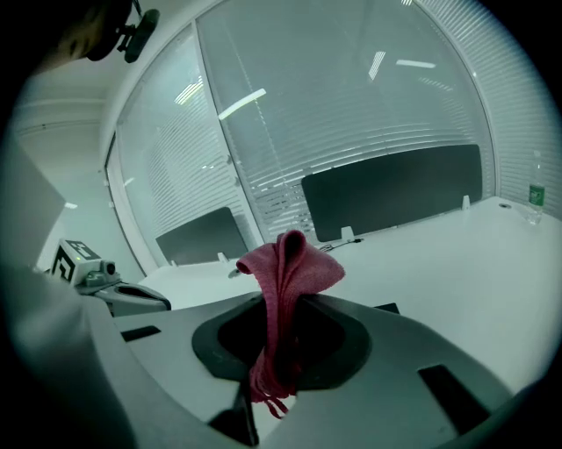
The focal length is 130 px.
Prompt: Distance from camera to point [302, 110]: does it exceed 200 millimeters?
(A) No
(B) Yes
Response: B

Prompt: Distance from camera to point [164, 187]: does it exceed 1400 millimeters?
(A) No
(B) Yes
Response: A

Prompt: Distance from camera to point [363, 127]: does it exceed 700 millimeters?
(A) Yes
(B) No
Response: B

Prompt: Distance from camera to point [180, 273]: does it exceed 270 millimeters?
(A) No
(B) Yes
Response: B

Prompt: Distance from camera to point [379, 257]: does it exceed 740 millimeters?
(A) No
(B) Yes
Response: A

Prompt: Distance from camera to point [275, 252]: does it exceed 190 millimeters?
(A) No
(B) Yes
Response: A

